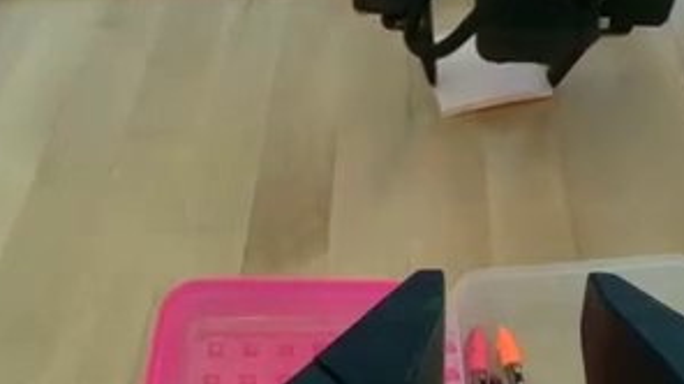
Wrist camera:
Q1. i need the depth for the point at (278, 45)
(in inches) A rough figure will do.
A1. Around 22 inches.

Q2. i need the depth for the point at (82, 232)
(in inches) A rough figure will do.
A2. Around 18 inches.

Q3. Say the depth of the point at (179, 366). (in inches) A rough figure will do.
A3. Around 15 inches.

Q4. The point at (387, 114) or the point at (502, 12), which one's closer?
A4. The point at (502, 12).

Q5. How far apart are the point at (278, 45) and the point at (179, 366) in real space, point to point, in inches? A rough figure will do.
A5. Around 10 inches.

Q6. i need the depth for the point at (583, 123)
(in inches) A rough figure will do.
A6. Around 18 inches.

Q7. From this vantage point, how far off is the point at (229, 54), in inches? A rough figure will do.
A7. Around 22 inches.

